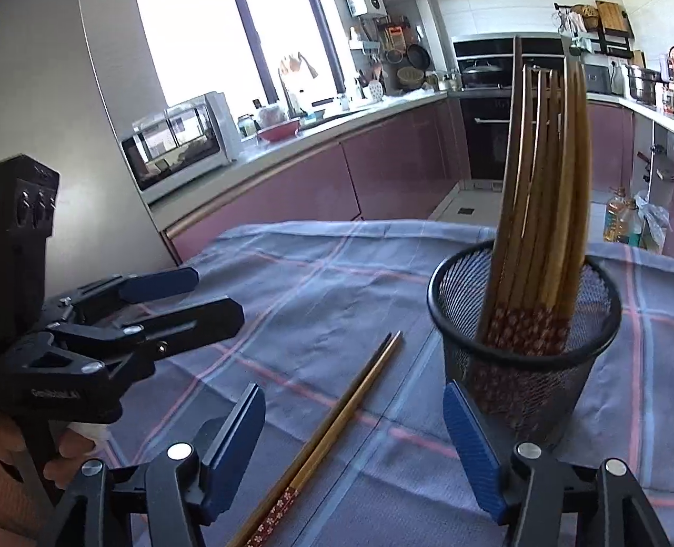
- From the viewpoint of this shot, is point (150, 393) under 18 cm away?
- no
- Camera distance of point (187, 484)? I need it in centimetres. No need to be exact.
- Around 6 cm.
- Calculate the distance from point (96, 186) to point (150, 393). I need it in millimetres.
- Roughly 393 mm.
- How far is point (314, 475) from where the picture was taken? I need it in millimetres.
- I'd estimate 168 mm.
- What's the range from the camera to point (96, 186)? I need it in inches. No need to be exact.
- The depth is 17 in.
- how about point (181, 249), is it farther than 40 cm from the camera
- yes
